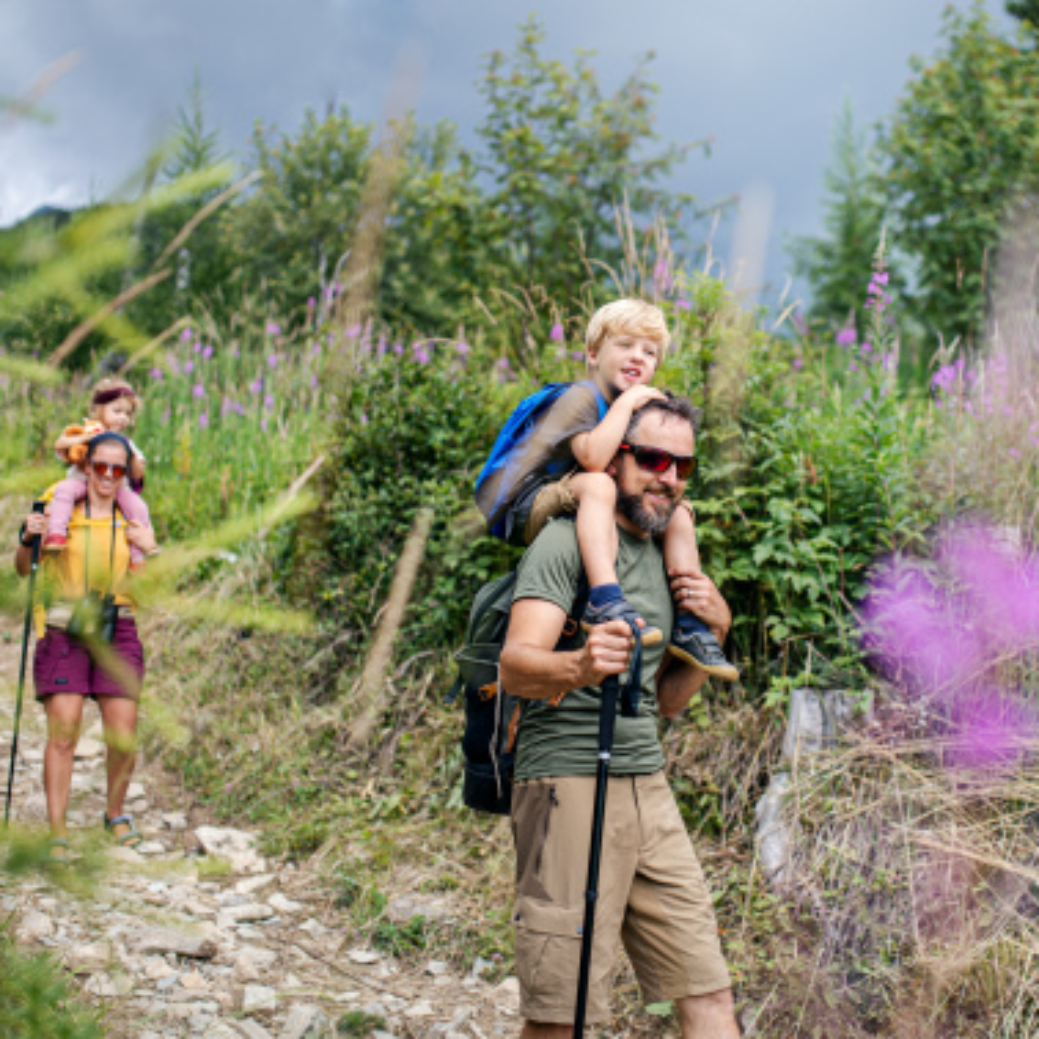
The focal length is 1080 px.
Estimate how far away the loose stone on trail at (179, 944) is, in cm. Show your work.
Edge pixels: (130, 936), (217, 945)
Real span ~ 29.9 cm
Apparent span = sqrt((217 - 130)**2 + (945 - 936)**2) = 87 px
Depth = focal length * real span / apparent span = 1080 * 29.9 / 87 = 371.2 cm
